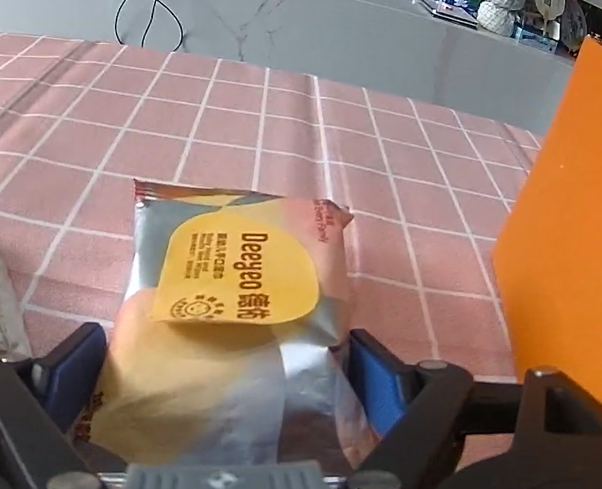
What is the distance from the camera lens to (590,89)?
16.7 centimetres

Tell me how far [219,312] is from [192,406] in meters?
0.027

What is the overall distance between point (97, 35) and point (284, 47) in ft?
1.680

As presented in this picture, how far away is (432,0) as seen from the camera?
1.375 meters

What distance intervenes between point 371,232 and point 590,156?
0.345ft

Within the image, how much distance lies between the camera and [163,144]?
0.838ft

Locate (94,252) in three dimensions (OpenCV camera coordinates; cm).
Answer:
(-7.7, 0.3, 18.3)

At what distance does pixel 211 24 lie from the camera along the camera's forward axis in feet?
4.026

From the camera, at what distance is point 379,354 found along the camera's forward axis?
12.8 cm

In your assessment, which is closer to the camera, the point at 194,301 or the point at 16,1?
the point at 194,301

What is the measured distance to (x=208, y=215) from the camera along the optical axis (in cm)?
16.9

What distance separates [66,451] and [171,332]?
0.059m

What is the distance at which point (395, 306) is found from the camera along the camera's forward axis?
0.199m

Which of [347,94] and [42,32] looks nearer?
[347,94]

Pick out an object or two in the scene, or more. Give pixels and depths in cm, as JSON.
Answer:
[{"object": "snack pack", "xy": [234, 295], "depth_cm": 13.8}]

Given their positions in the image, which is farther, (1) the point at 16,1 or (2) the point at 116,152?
(1) the point at 16,1

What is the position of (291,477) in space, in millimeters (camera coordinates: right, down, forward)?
(0, 30, 61)

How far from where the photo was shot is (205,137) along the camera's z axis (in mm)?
270
